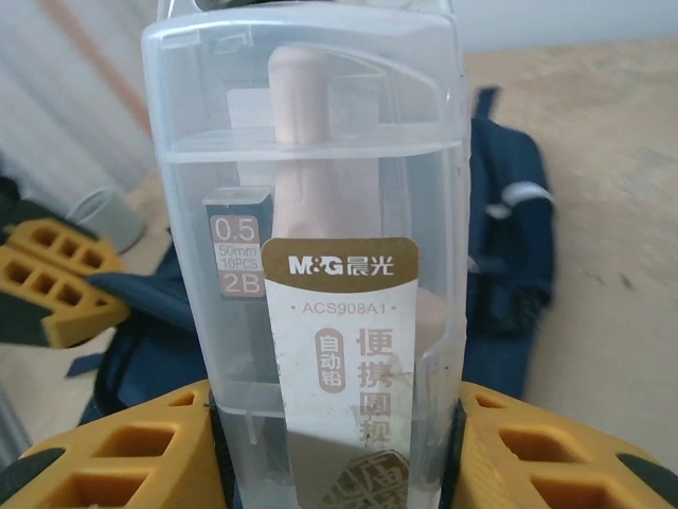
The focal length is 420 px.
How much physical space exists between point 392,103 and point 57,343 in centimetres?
20.1

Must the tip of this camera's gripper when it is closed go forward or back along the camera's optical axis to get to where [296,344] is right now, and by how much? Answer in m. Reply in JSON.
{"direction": "back", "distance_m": 0.026}

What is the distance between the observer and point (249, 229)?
0.064 metres

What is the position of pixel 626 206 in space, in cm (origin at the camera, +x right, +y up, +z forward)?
(23.4, 3.8, 33.5)

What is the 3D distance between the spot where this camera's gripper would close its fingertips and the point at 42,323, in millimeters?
164

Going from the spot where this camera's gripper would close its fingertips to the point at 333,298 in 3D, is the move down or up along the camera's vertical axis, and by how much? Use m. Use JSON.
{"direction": "up", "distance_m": 0.029}

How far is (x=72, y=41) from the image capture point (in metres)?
0.632

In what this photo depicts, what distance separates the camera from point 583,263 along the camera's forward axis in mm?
320

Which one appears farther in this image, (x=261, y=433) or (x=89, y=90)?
(x=89, y=90)

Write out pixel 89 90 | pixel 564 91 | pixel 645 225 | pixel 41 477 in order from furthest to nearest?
pixel 89 90, pixel 564 91, pixel 645 225, pixel 41 477

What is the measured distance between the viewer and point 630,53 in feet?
1.441

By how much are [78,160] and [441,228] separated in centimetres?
77.6

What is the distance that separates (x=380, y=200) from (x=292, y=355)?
29 millimetres

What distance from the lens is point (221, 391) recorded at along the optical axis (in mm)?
74

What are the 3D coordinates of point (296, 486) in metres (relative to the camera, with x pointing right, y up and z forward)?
(-0.009, -0.045, 0.079)

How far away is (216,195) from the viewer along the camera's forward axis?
6.5cm

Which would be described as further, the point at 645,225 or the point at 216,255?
the point at 645,225

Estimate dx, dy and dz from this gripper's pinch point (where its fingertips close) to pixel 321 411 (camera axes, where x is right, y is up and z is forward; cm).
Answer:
(-0.4, 0.8, -2.3)

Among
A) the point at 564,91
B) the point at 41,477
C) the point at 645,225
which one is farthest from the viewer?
the point at 564,91

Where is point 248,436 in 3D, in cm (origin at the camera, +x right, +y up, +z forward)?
(-1.7, -3.4, 7.6)

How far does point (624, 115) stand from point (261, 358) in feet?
1.485

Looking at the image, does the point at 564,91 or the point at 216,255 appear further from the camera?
the point at 564,91

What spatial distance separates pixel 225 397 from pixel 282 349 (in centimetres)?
1.7

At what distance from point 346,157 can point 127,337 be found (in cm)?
21.0

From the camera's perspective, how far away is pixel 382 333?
6.5cm

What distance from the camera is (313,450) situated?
0.244 feet

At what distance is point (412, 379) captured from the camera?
0.223 ft
